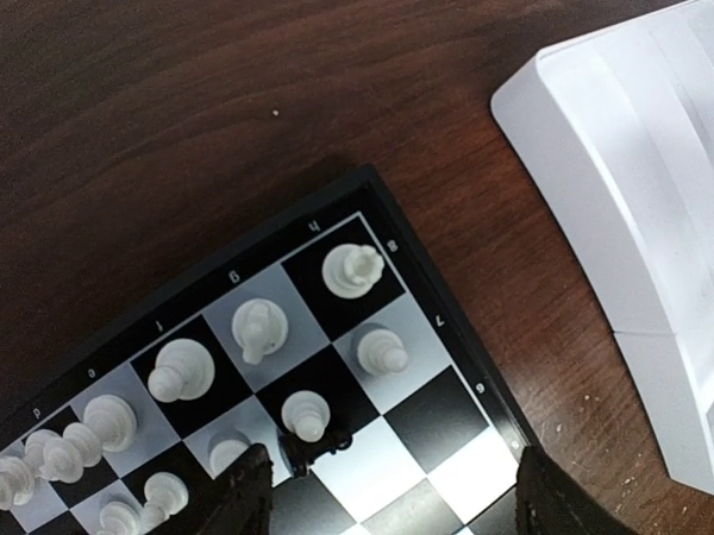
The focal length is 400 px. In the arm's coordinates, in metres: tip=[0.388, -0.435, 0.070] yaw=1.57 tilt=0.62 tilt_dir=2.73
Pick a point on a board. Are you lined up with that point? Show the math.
Board: pixel (440, 433)
Where the gripper would land if lowered straight down: (363, 428)
Offset right in the picture ≈ 0.029 m
Offset up in the picture ≈ -0.004 m
Picture right, in the arm's axes = (cos(yaw), sin(yaw)) = (cos(1.57), sin(1.57)) = (0.001, 1.000)
Picture up, in the arm's axes = (-sin(yaw), cos(yaw)) = (-1.000, 0.001)
Move = offset right * picture right + offset up * picture up = 0.029 * (0.001, 1.000) + (-0.004) * (-1.000, 0.001) = (0.004, 0.029) m
Target = tip + move = (0.388, -0.435) + (0.004, 0.029) = (0.392, -0.406) m
Distance to move = sqrt(0.004^2 + 0.029^2) = 0.029 m
Lined up (within 0.02 m)? 0.029 >= 0.02, so no
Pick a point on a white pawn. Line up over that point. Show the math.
White pawn: pixel (181, 379)
Where the gripper would land if lowered straight down: (363, 428)
Offset right in the picture ≈ -0.055 m
Offset up in the picture ≈ 0.022 m
Picture right, in the arm's axes = (cos(yaw), sin(yaw)) = (cos(1.57), sin(1.57)) = (0.001, 1.000)
Picture up, in the arm's axes = (-sin(yaw), cos(yaw)) = (-1.000, 0.001)
Move = offset right * picture right + offset up * picture up = -0.055 * (0.001, 1.000) + 0.022 * (-1.000, 0.001) = (-0.022, -0.055) m
Target = tip + move = (0.388, -0.435) + (-0.022, -0.055) = (0.366, -0.490) m
Distance to move = sqrt((-0.022)^2 + (-0.055)^2) = 0.059 m
Lined up to begin with (within 0.02 m)? 0.059 >= 0.02, so no
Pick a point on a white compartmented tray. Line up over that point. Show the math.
White compartmented tray: pixel (631, 119)
Where the gripper would land if lowered straight down: (363, 428)
Offset right in the picture ≈ 0.160 m
Offset up in the picture ≈ 0.153 m
Picture right, in the arm's axes = (cos(yaw), sin(yaw)) = (cos(1.57), sin(1.57)) = (0.001, 1.000)
Picture up, in the arm's axes = (-sin(yaw), cos(yaw)) = (-1.000, 0.001)
Move = offset right * picture right + offset up * picture up = 0.160 * (0.001, 1.000) + 0.153 * (-1.000, 0.001) = (-0.153, 0.160) m
Target = tip + move = (0.388, -0.435) + (-0.153, 0.160) = (0.235, -0.275) m
Distance to move = sqrt((-0.153)^2 + 0.160^2) = 0.221 m
Lined up to begin with (within 0.02 m)? 0.221 >= 0.02, so no
